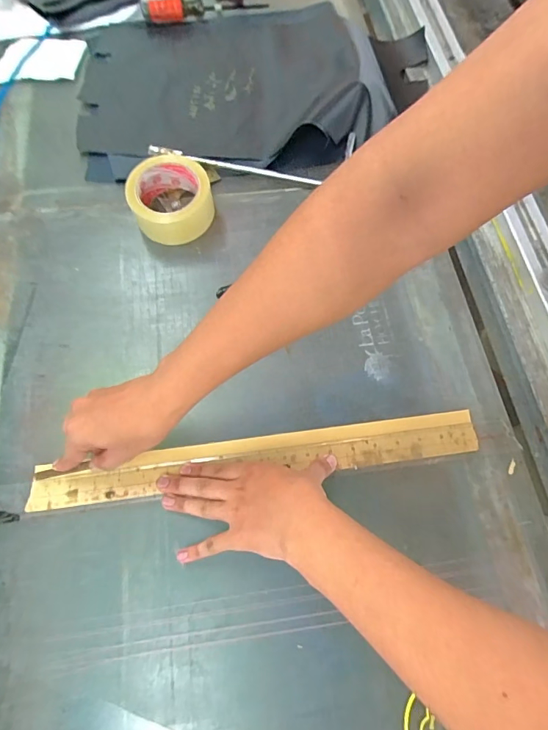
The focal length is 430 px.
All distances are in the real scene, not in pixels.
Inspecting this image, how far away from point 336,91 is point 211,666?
71.3cm

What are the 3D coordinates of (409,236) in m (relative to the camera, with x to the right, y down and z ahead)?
(0.081, -0.077, 0.261)

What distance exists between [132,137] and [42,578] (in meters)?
0.58

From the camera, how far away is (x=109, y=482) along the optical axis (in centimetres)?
45.4

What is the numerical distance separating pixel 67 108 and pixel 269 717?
0.80 meters

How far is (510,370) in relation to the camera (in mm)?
553

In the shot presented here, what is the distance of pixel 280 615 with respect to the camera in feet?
1.35

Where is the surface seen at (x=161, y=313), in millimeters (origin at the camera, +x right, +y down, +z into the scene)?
(-139, -64, 538)

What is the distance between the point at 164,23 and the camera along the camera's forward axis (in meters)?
0.72

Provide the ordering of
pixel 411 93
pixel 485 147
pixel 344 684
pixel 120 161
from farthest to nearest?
1. pixel 411 93
2. pixel 120 161
3. pixel 344 684
4. pixel 485 147

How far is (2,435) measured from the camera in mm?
468

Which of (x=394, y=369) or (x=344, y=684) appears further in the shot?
(x=394, y=369)

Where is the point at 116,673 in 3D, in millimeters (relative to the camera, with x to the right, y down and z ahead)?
(-142, 278, 390)

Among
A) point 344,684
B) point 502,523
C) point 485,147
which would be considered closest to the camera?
point 485,147

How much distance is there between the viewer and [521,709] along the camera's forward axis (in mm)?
193

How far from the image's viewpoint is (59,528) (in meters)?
0.43

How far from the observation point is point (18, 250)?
558mm

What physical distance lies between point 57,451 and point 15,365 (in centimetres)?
11.6

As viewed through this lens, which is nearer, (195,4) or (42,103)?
(42,103)

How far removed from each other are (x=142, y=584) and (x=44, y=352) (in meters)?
0.28

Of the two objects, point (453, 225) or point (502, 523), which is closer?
point (453, 225)

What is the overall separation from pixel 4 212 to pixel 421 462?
61.2cm

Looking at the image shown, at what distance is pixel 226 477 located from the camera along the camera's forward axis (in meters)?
0.43
